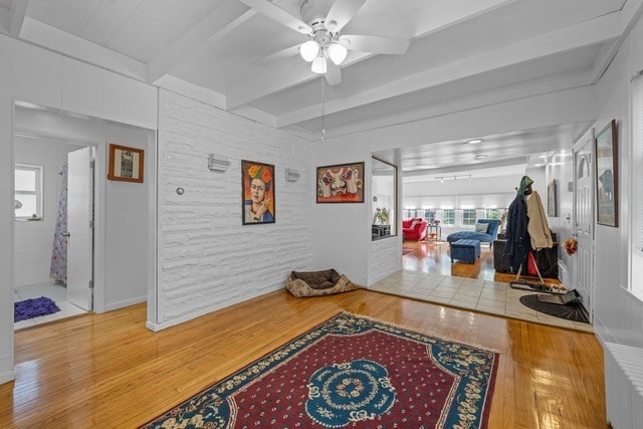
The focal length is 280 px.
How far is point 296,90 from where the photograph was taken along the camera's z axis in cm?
353

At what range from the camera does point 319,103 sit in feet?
13.1

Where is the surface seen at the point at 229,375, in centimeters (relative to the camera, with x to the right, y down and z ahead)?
(-72, 126, 215)

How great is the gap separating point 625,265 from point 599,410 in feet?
3.39

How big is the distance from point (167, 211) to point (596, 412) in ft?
12.9

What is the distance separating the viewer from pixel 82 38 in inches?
96.1

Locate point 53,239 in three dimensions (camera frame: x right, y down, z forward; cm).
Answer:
(-474, 44, 487)

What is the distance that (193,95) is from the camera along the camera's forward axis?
10.9 feet

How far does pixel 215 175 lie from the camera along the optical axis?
3.56 m

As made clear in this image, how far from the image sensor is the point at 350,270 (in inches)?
187

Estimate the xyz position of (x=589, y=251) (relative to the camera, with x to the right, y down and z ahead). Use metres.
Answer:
(3.08, 0.43, 3.16)

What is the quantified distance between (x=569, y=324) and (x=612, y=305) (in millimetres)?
825

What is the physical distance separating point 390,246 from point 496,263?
2.31 m

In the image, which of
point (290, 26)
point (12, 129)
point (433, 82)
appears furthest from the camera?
point (433, 82)

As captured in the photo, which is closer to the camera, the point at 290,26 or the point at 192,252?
the point at 290,26

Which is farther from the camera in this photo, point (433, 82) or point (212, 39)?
point (433, 82)

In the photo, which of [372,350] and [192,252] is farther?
[192,252]

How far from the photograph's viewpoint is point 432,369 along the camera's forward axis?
219cm

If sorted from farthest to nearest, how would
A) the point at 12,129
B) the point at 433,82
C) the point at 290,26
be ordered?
the point at 433,82 → the point at 12,129 → the point at 290,26

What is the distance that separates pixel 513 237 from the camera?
14.2 ft

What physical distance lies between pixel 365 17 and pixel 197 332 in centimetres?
337

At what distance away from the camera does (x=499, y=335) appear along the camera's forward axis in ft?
9.25

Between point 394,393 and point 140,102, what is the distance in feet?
11.6
